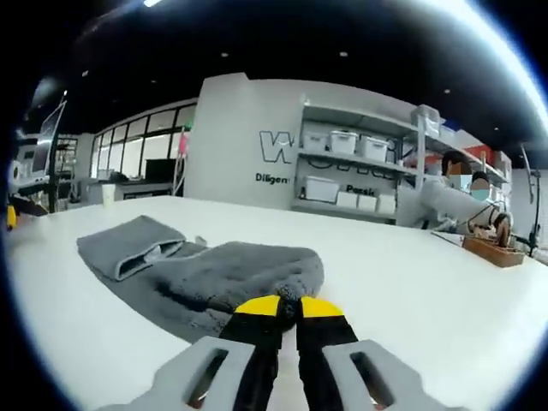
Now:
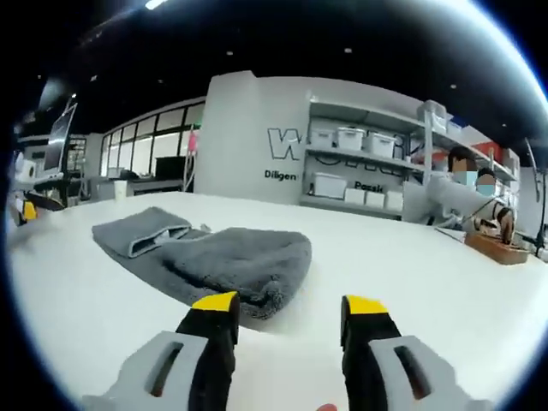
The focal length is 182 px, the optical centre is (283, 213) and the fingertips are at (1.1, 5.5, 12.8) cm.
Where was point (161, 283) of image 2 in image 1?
[154, 312]
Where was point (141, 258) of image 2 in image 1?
[130, 280]
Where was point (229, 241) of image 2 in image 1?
[230, 256]
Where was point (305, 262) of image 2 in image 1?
[317, 277]
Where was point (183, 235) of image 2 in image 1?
[177, 250]
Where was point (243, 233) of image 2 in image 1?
[245, 247]
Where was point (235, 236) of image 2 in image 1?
[236, 251]
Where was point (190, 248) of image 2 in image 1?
[186, 267]
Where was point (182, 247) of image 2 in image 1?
[177, 266]
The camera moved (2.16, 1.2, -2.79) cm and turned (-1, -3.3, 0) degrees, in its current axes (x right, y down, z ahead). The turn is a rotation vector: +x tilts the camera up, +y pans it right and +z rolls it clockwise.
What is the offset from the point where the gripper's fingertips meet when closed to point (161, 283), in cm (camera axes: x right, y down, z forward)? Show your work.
Same point in image 1: (154, 312)
Lens distortion: too large to triangulate
Depth by eye ≈ 15.3 cm
Right of the camera ≈ -13.3 cm
Down from the camera ≈ 7.6 cm
From the fingertips = (right, down, depth) − fingertips = (-13.3, 7.6, 15.3) − (1.1, 5.5, 12.8) = (-14.4, 2.1, 2.5) cm
Between the fingers? no
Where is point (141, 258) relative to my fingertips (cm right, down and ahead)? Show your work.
Same point in image 1: (130, 280)
Lens distortion: too large to triangulate
Depth by eye ≈ 18.2 cm
Right of the camera ≈ -19.0 cm
Down from the camera ≈ 6.0 cm
From the fingertips = (right, down, depth) − fingertips = (-19.0, 6.0, 18.2) − (1.1, 5.5, 12.8) = (-20.1, 0.5, 5.4) cm
Between the fingers? no
